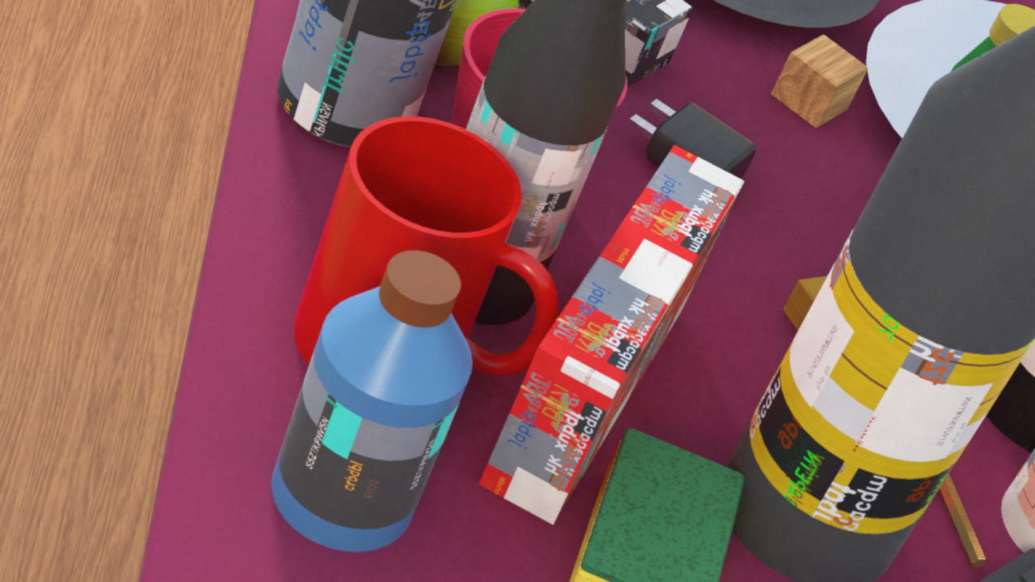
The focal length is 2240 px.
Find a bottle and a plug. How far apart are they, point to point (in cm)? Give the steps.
Bottle: at (374, 408), depth ≈ 88.6 cm
Plug: at (695, 137), depth ≈ 118.6 cm
Gap across the image ≈ 19.7 cm
Depth gap = 118.6 - 88.6 = 30.0 cm
Distance = sqrt(gap across the image^2 + depth gap^2) = sqrt(19.7^2 + 30.0^2) = 35.9 cm
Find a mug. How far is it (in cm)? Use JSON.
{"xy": [433, 196], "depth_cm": 102.4}
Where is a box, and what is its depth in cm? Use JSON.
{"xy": [609, 335], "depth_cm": 95.3}
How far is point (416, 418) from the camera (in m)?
0.891
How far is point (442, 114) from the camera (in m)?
1.178
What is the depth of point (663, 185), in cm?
104.0
